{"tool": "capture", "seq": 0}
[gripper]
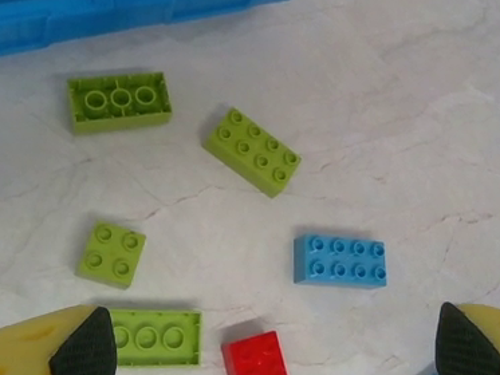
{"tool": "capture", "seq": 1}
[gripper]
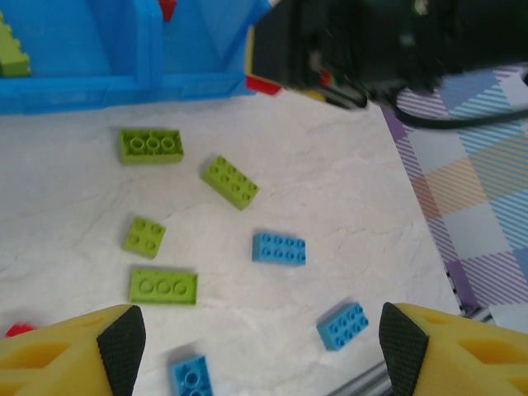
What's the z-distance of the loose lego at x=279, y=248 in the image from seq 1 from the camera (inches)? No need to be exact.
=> About 15 inches.
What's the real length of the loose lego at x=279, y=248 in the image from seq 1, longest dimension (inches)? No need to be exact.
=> Best guess, 3 inches.
